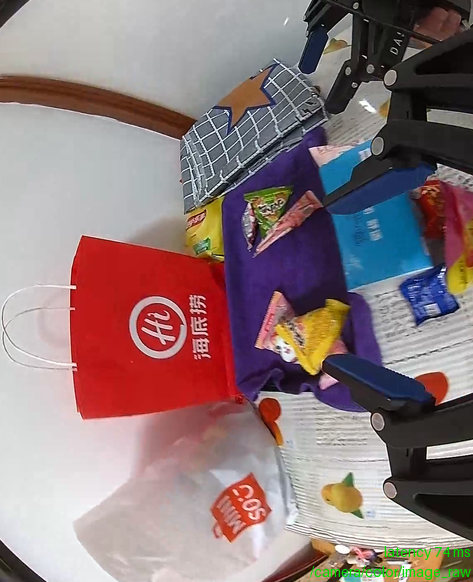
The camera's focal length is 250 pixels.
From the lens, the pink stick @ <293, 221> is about thirteen inches away.
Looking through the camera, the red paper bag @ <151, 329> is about thirteen inches away.
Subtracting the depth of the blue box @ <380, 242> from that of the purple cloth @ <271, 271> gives seven inches.
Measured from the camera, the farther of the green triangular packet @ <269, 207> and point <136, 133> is point <136, 133>.
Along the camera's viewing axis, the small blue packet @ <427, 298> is seven inches out.
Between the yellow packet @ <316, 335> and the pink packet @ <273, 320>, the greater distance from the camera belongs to the pink packet.
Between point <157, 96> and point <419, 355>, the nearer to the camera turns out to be point <419, 355>.
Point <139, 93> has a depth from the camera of nineteen inches.
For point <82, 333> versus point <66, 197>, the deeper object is point <66, 197>.
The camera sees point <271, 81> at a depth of fifteen inches.
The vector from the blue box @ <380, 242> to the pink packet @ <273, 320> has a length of six inches.
